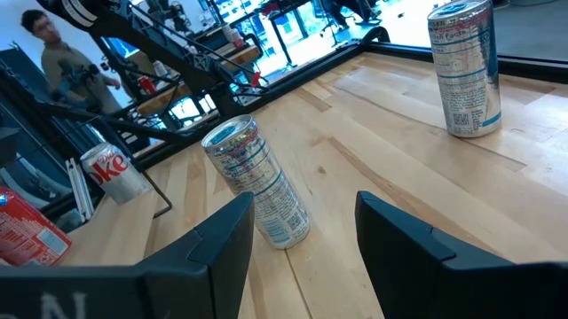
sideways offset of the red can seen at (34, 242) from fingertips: 33 centimeters to the left
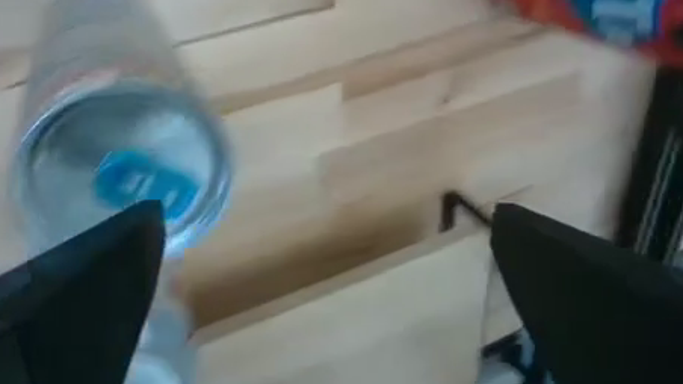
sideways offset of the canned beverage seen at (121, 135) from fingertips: 5 centimeters to the left
